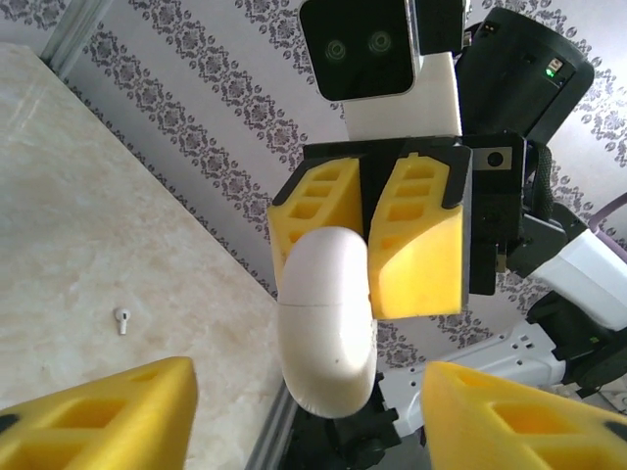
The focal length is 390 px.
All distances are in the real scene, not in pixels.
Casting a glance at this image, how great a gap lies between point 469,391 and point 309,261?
0.04 meters

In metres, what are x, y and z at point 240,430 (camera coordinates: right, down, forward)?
(-0.080, 0.231, 0.460)

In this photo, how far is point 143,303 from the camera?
481 mm

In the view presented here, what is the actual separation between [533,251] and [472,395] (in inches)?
8.63

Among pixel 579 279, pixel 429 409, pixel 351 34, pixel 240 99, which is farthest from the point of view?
pixel 240 99

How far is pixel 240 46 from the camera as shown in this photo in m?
0.68

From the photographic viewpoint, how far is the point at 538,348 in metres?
0.41

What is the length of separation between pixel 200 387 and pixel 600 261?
0.43 m

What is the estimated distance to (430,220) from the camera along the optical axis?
0.11 meters

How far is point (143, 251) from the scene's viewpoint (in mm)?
544

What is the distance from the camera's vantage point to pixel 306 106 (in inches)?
26.86

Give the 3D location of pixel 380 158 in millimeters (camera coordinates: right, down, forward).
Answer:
(32, -35, 169)

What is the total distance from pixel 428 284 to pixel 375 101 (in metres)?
0.10

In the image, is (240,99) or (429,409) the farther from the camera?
(240,99)

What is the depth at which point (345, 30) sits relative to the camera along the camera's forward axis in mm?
148

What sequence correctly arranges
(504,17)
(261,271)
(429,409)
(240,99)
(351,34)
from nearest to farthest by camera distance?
(429,409) → (351,34) → (504,17) → (240,99) → (261,271)

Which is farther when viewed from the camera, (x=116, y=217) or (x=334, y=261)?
(x=116, y=217)

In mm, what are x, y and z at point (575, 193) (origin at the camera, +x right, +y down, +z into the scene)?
(447, -75, 634)

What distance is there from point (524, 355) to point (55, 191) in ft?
1.96

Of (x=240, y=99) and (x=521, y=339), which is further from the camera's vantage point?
(x=240, y=99)

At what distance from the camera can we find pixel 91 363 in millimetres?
381

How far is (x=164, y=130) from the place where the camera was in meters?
0.75

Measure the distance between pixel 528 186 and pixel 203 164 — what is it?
2.028ft
